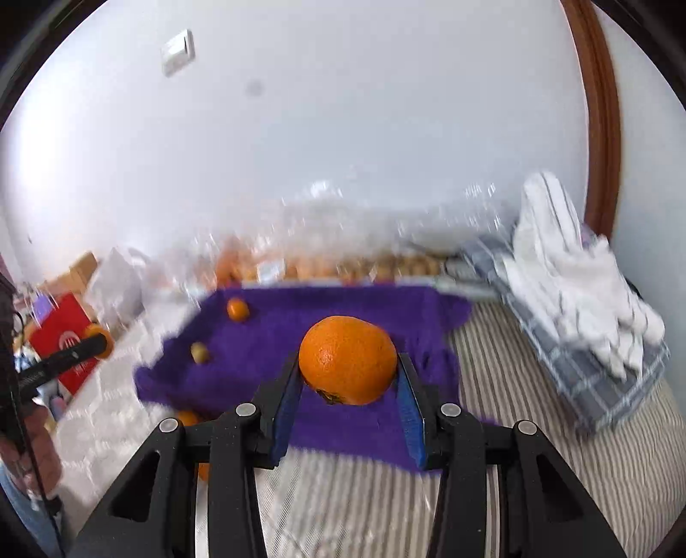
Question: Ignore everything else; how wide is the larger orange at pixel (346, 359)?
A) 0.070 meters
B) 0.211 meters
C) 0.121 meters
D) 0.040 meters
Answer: D

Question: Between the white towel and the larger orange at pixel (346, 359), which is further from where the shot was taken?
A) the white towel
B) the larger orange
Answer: A

